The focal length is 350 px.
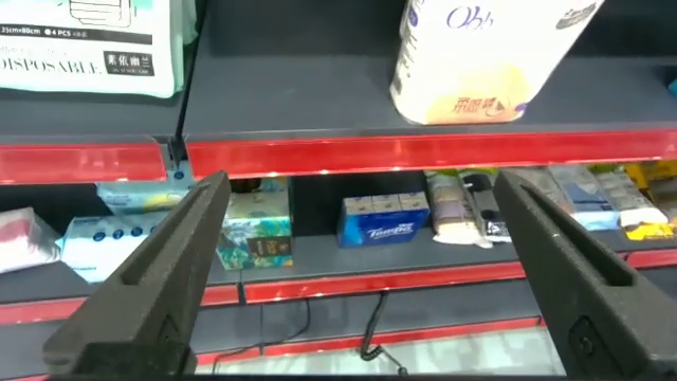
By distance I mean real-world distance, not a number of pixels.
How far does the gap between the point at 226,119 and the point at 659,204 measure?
107.5 centimetres

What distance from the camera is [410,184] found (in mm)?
845

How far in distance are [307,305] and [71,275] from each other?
584 millimetres

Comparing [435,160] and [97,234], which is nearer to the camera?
[435,160]

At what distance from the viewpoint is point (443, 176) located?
831 millimetres

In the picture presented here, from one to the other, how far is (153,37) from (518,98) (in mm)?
374

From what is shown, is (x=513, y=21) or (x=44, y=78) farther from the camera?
(x=44, y=78)

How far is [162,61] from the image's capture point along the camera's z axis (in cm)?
33.8

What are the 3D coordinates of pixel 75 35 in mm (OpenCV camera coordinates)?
(-247, -152, 319)

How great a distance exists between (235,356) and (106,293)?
0.989 metres

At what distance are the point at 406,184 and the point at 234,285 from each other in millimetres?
455

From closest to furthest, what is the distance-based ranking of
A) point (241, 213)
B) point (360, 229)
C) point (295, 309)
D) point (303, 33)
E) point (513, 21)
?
1. point (513, 21)
2. point (303, 33)
3. point (241, 213)
4. point (360, 229)
5. point (295, 309)

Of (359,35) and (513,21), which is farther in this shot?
(359,35)

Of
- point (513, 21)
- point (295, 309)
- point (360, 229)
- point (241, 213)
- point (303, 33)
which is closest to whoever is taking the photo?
point (513, 21)

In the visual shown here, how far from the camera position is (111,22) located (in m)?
0.322

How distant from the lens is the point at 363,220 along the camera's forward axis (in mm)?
640

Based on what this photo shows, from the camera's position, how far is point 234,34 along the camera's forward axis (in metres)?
0.449

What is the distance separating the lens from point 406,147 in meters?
0.374

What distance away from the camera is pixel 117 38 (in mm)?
326

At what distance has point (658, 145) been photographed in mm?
419

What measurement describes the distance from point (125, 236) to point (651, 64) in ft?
2.786

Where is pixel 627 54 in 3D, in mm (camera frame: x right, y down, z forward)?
(411, -204, 489)

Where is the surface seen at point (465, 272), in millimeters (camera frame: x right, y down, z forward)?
(276, 164, 751)
